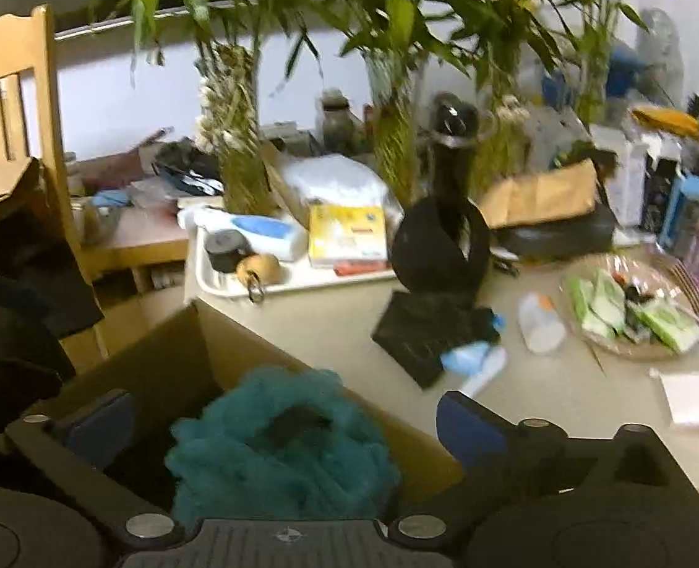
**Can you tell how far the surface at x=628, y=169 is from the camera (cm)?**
74.2 centimeters

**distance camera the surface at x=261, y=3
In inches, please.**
22.4 inches

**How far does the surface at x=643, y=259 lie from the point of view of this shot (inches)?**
27.3 inches

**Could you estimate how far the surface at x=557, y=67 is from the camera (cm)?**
119.4 centimeters

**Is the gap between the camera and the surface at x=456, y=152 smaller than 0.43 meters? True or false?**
False

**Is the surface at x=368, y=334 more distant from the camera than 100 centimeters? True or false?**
False

